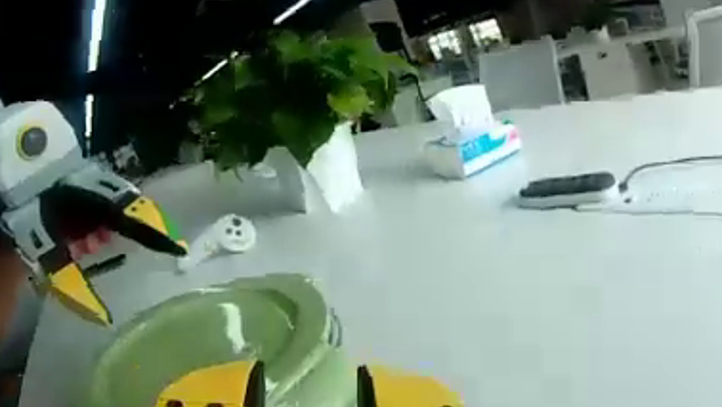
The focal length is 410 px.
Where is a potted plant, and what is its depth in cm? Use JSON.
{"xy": [281, 106], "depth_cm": 59.7}
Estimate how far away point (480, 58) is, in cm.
201.7
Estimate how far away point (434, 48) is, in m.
5.726
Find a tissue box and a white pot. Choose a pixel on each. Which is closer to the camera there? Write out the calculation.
Tissue box: at (459, 157), depth ≈ 58.9 cm
White pot: at (327, 182), depth ≈ 68.0 cm
Compare the depths: 58.9 < 68.0
Closer: tissue box
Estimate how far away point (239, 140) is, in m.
0.619
